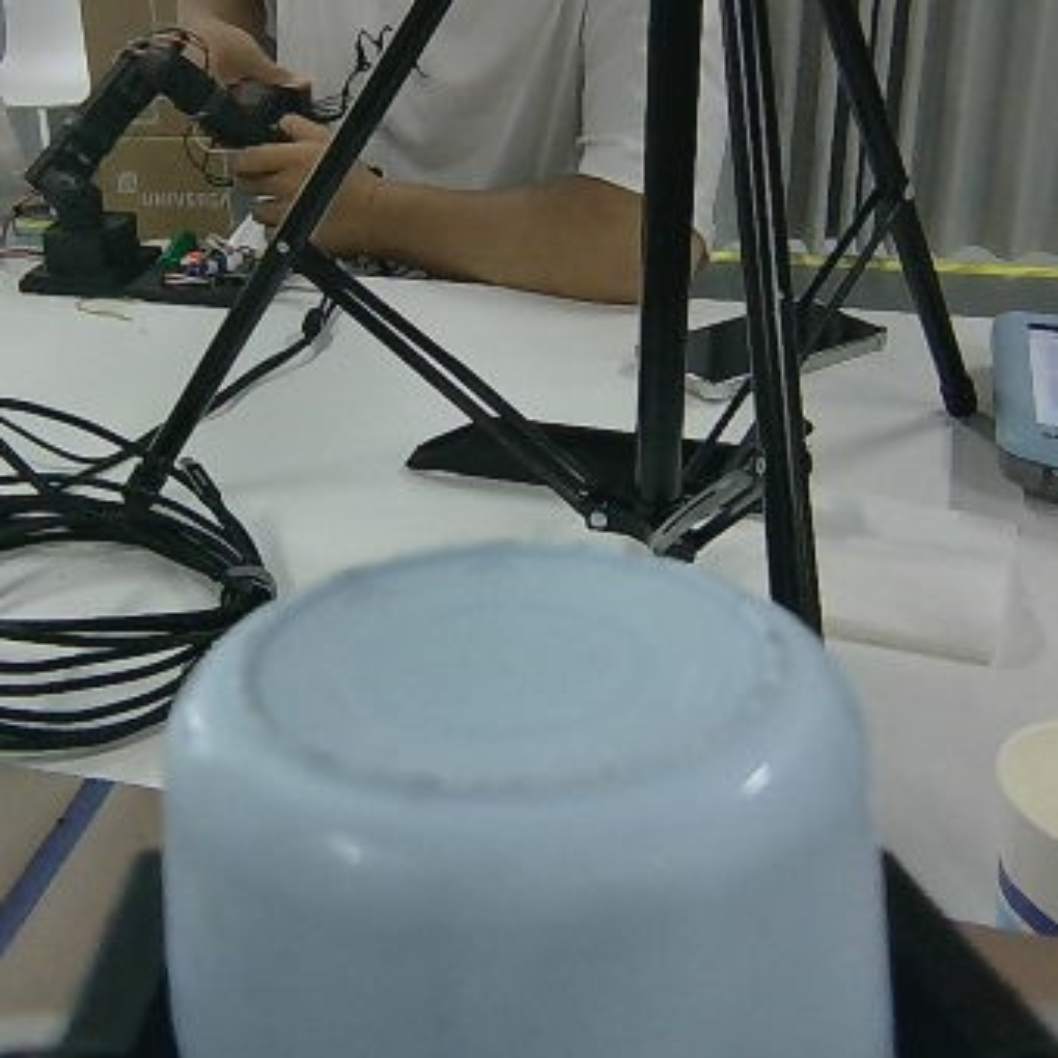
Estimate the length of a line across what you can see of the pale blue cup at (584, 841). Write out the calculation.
True size ≈ 5.5 cm
Edges: (163, 841), (875, 841)
Size in the image = 875 - 163 = 712 px
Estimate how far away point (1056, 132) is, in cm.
311.0
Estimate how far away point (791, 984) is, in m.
0.102
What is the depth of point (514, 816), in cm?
9.7
